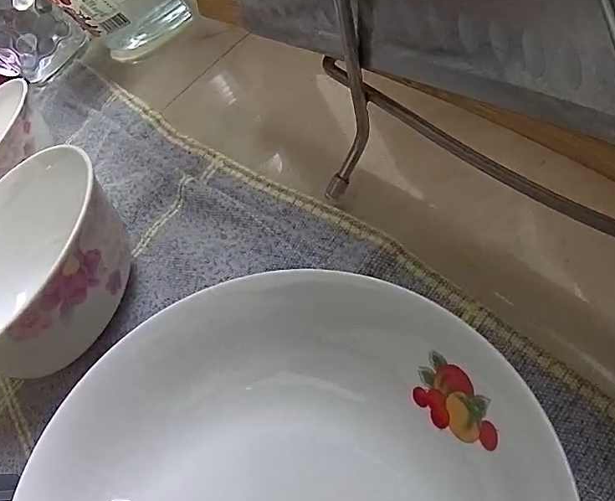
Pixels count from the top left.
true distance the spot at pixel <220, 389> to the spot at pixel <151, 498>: 4.4 centimeters.
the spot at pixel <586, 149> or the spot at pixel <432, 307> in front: The spot at pixel <586, 149>.
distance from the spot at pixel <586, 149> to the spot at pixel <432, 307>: 5.5 centimeters.
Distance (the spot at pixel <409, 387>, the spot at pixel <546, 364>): 4.0 centimeters.
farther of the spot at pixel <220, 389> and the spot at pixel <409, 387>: The spot at pixel <220, 389>.
